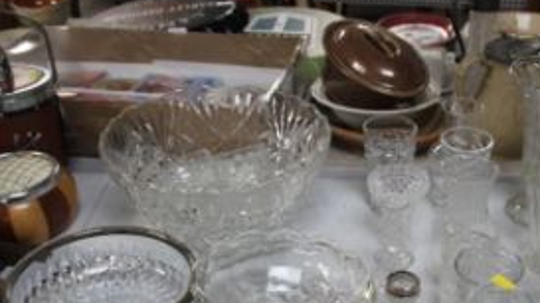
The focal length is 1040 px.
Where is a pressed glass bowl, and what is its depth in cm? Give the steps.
Position in the image: (216, 163)
Edge pixels: (109, 169), (325, 155)
Apparent size = √((325 - 109)² + (169 - 155)²) = 216 px
Physical size ≈ 25.9 cm
Depth = focal length · physical size / apparent size = 1040 · 25.9 / 216 = 124.7 cm
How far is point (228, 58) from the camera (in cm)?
139.2
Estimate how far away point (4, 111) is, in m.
1.195
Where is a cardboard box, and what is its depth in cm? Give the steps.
Position in the image: (157, 60)
Edge pixels: (62, 90), (301, 42)
Apparent size = √((301 - 62)² + (90 - 42)²) = 244 px
Physical size ≈ 32.5 cm
Depth = focal length · physical size / apparent size = 1040 · 32.5 / 244 = 138.5 cm
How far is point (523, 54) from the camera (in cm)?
123.4
